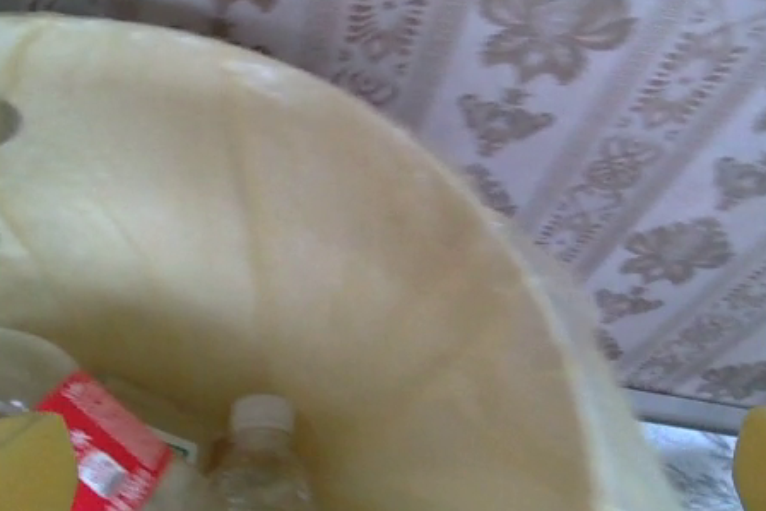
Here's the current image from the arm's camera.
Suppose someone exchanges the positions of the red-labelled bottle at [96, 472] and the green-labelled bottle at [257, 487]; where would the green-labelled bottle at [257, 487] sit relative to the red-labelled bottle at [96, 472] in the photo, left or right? Left
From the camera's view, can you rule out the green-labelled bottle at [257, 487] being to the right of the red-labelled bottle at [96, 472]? No
